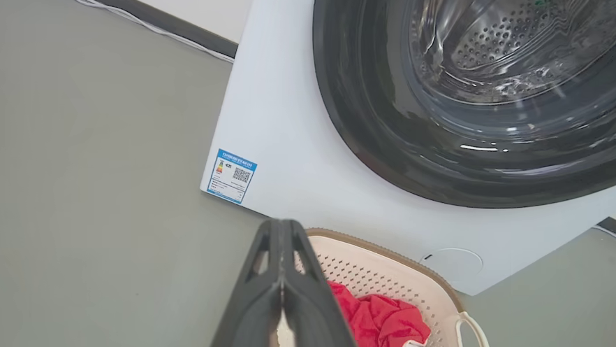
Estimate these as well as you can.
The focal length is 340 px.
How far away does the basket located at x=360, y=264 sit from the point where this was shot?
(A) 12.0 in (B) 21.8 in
B
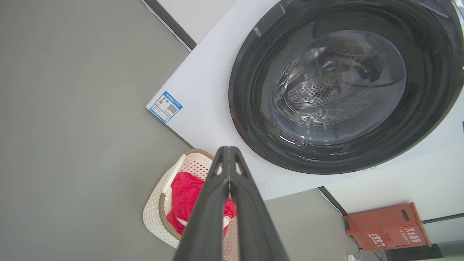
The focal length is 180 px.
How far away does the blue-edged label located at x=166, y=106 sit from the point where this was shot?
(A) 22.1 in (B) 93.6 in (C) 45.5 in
A
